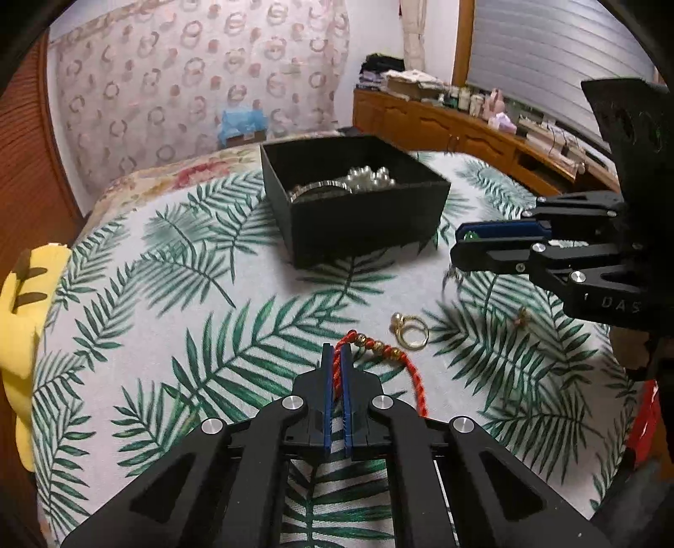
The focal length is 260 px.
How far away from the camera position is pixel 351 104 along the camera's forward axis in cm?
188.1

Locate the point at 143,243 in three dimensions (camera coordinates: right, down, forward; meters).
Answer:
(-0.193, -0.044, 0.204)

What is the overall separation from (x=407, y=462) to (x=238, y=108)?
2.17 metres

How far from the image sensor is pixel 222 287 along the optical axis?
0.17m

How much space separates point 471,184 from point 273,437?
38.0 centimetres

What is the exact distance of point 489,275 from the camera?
192mm

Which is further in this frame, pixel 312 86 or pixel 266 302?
pixel 312 86

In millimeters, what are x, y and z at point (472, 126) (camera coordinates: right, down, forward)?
(749, -886, 1086)

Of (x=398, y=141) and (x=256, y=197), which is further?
(x=398, y=141)

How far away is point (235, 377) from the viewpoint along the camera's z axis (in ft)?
0.43

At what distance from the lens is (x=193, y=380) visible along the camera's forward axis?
125 millimetres

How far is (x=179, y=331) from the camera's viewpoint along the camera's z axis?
14.5cm

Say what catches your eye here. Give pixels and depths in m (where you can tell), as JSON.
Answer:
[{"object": "yellow plush", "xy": [25, 295]}, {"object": "red cord bracelet", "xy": [415, 380]}, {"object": "wooden sideboard", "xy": [464, 127], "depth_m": 1.132}, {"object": "gold pearl ring", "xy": [411, 331]}]

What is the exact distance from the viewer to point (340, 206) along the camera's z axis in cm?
15.6

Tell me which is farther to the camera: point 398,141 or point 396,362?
point 398,141

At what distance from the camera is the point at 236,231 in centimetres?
21.5

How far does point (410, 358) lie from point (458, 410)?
0.04 metres

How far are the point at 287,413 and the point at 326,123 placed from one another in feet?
7.57
